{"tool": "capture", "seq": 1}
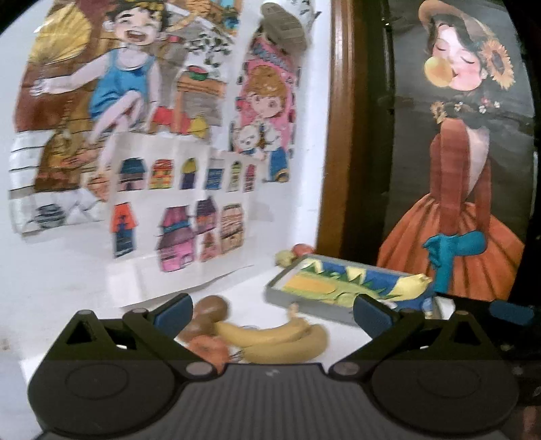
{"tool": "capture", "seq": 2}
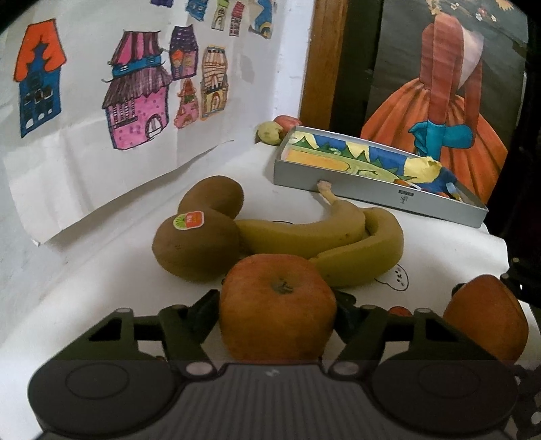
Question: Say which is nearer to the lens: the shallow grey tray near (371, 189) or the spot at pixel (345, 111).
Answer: The shallow grey tray near (371, 189).

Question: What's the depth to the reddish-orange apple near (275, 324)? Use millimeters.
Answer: 100 mm.

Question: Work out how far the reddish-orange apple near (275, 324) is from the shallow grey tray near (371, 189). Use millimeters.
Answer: 270 mm.

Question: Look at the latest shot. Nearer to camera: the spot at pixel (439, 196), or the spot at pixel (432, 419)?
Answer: The spot at pixel (432, 419).

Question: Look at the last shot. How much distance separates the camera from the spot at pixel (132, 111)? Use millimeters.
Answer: 178 mm.

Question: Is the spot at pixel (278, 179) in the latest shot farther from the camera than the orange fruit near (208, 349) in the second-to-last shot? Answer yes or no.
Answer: Yes.

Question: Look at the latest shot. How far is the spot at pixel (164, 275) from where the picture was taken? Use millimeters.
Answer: 178 mm.

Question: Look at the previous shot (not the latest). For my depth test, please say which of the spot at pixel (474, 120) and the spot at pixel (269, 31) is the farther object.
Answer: The spot at pixel (474, 120).

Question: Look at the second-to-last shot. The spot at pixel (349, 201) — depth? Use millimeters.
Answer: 731 mm.

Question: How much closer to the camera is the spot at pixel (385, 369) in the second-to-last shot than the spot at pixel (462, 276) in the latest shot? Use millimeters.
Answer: 167 mm.

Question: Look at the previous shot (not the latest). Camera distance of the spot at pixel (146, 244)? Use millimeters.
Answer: 361 mm.

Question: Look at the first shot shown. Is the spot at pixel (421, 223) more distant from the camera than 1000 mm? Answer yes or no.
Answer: No.

